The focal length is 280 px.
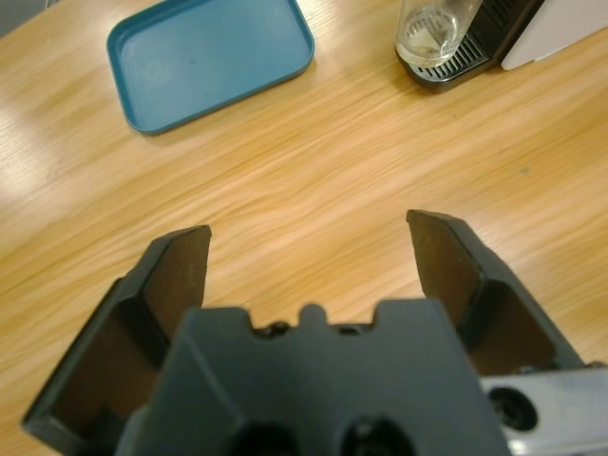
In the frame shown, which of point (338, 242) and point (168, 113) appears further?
point (168, 113)

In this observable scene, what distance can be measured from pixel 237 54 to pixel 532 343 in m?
0.400

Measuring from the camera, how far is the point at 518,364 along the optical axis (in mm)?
69

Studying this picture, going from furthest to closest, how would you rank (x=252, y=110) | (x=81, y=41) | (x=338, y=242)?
(x=81, y=41)
(x=252, y=110)
(x=338, y=242)

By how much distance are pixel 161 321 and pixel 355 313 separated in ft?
0.758

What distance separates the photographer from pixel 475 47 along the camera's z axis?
0.289 m

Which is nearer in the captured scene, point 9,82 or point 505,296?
point 505,296

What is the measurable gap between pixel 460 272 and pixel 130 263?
1.118 ft

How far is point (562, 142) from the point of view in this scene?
293 millimetres

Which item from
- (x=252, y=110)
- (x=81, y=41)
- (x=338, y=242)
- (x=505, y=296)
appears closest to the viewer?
(x=505, y=296)

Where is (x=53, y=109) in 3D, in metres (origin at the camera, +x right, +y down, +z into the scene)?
(-0.330, -0.176, 0.354)

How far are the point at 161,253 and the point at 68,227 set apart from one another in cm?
34.1

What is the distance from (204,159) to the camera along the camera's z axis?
12.90 inches

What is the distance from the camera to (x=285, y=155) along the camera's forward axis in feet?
1.049

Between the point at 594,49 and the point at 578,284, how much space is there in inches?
10.68

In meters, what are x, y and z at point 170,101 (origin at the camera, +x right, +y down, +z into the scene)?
(-0.169, -0.176, 0.340)

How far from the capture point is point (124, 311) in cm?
7.3

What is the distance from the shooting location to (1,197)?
0.344 m

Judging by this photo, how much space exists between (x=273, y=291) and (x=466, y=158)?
0.251m

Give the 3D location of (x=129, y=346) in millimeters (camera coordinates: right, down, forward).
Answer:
(-48, 27, 75)

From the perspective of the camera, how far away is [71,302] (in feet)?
1.046

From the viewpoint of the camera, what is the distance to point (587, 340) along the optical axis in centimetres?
26.6

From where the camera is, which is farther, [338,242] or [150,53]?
[150,53]
